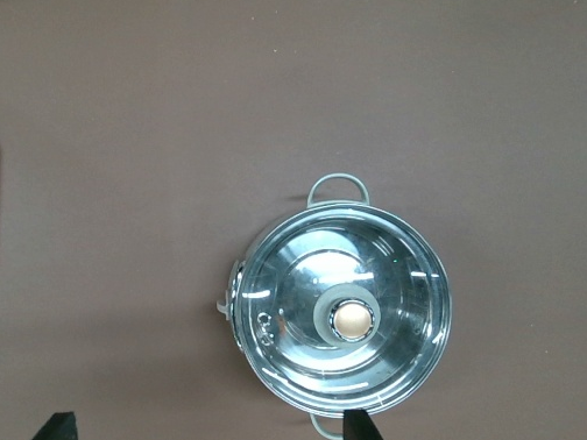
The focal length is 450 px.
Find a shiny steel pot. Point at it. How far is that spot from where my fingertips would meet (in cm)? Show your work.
Where the fingertips would meet: pixel (210, 418), depth ≈ 16.4 cm
Shiny steel pot: pixel (337, 307), depth ≈ 46.1 cm
Ahead = object depth − fingertip depth = 46.1 − 16.4 = 29.7 cm
Right of the fingertips ≈ 11.0 cm
Down from the fingertips ≈ -0.5 cm
Total distance = √(ahead² + right² + down²) = √(29.7² + 11.0² + (-0.5)²) = 31.7 cm
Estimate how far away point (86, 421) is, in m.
0.652
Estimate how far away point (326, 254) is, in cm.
60.0
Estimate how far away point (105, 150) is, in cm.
64.1
